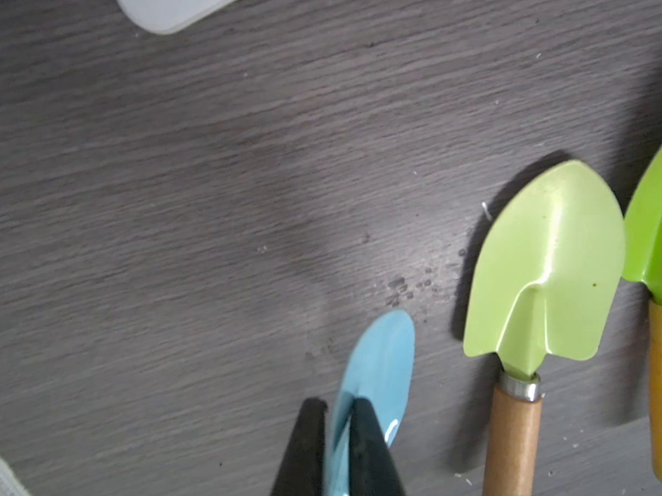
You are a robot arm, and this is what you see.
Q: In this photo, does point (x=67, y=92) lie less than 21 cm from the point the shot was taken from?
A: Yes
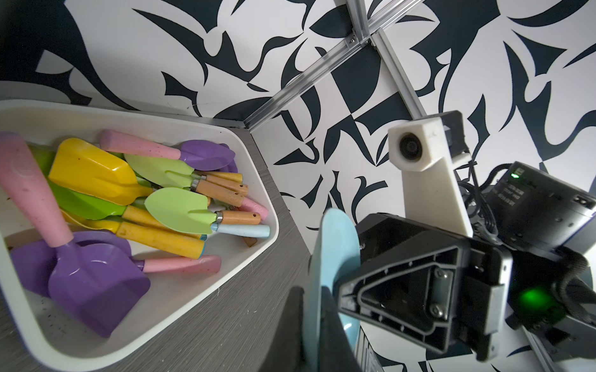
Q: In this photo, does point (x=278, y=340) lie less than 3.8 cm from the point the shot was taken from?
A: No
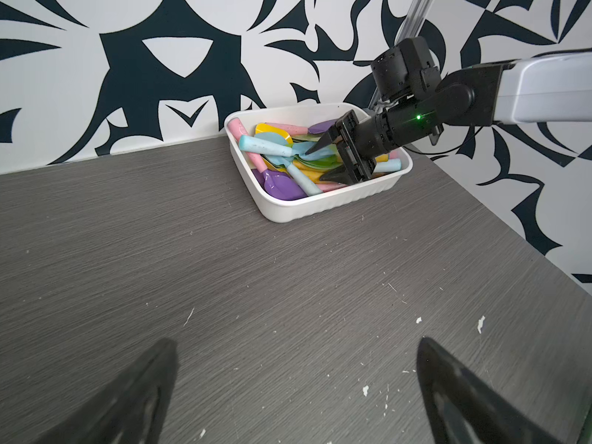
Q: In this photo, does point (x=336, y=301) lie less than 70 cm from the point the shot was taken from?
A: Yes
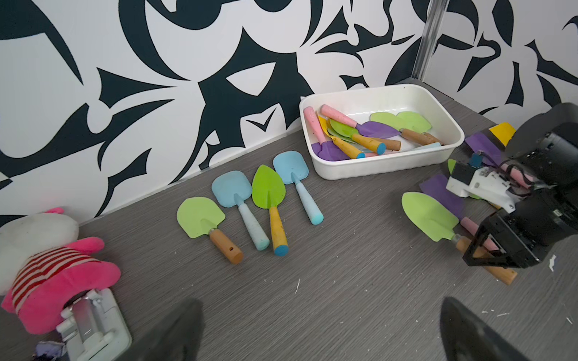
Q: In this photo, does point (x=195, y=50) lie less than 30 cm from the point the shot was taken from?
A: No
